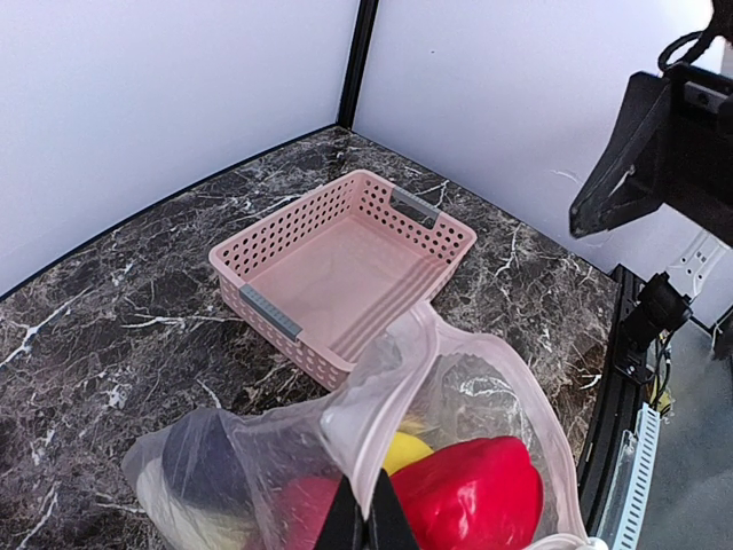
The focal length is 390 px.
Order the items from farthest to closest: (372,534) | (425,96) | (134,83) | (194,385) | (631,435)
1. (425,96)
2. (134,83)
3. (631,435)
4. (194,385)
5. (372,534)

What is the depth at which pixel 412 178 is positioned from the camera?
2.498 ft

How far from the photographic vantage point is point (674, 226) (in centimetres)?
60.0

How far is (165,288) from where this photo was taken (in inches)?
18.26

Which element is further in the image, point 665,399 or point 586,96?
point 586,96

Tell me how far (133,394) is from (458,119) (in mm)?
761

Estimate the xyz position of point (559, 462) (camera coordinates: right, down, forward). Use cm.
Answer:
(10.8, 9.9, 17.4)

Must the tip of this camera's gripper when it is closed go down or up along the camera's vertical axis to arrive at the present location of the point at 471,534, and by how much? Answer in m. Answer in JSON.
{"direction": "down", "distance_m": 0.052}

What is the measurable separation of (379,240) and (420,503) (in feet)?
1.57

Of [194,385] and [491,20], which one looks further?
[491,20]

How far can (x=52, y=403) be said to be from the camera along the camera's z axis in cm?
32.2

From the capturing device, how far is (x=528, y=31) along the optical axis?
58.6 cm

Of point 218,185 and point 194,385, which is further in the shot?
point 218,185

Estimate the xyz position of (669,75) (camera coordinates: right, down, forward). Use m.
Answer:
(0.141, -0.091, 0.121)

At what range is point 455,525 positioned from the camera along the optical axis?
13.4 centimetres

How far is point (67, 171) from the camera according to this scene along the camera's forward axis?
42.5 cm

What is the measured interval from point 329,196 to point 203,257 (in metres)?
0.20

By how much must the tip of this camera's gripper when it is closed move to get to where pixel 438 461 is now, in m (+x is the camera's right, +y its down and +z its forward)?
(0.039, 0.039, 0.088)

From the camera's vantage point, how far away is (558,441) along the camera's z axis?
179 millimetres

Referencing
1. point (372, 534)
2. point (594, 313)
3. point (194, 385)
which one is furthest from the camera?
point (594, 313)

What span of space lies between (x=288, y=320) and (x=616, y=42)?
0.70 metres

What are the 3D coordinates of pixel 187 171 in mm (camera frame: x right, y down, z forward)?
(-292, -181, 620)

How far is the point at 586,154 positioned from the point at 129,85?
78.6 centimetres

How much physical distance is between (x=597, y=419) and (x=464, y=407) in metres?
0.37

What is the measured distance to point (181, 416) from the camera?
0.36m

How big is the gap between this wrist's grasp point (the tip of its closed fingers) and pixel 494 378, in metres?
0.13

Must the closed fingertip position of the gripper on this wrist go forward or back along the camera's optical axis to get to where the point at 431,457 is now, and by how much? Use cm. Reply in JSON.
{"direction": "forward", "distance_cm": 9.6}
